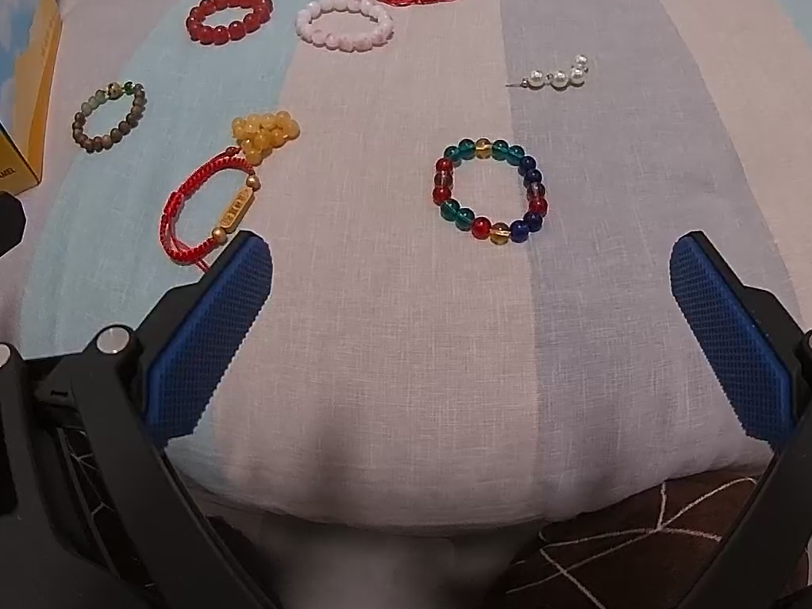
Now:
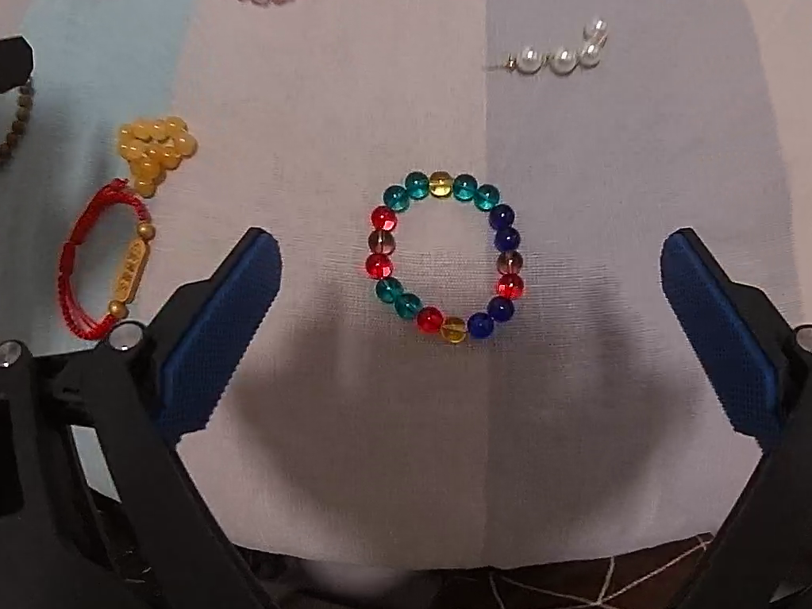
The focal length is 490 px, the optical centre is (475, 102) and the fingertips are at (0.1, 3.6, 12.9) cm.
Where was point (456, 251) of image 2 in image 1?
[497, 186]
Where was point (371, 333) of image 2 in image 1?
[437, 240]
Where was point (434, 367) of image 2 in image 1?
[486, 261]
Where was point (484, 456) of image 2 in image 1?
[531, 329]
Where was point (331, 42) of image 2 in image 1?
[399, 73]
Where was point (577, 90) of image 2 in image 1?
[571, 97]
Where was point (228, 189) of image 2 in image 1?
[323, 156]
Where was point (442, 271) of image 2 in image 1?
[488, 198]
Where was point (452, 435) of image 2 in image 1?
[503, 312]
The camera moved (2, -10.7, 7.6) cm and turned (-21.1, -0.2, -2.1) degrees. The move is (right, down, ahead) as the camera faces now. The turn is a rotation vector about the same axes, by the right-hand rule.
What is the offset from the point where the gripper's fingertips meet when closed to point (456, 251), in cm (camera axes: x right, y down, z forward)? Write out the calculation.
Same point in image 1: (497, 186)
Lens distortion: small
Corrected for the turn = (497, 186) rotated by (21.1, 0.2, 2.1) degrees = (499, 4)
Disparity in y = 4 - 251 = -247 px
Pixels from centre = 4 - 102 = -98 px
Depth = (focal length * move down - pixels from centre * move ahead) / disparity = (490 * (-10.7) - (-98) * 7.6) / (-247) = (-5243 - (-744.8)) / (-247) = -4498.2 / (-247) = 18.2 cm
Right of the camera: about -0.7 cm
Down from the camera: about 5.7 cm
From the fingertips = (right, down, depth) - fingertips = (-0.7, 5.7, 18.2) - (0.1, 3.6, 12.9) = (-0.8, 2.1, 5.3) cm
Is that point where the fingertips would close? no
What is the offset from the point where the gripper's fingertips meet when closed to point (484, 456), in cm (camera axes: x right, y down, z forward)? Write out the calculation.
Same point in image 1: (531, 329)
Lens distortion: too large to triangulate
Depth: about 14.7 cm
Right of the camera: about 0.3 cm
Down from the camera: about 13.1 cm
From the fingertips = (right, down, depth) - fingertips = (0.3, 13.1, 14.7) - (0.1, 3.6, 12.9) = (0.2, 9.5, 1.8) cm
Is that point where the fingertips would close? no
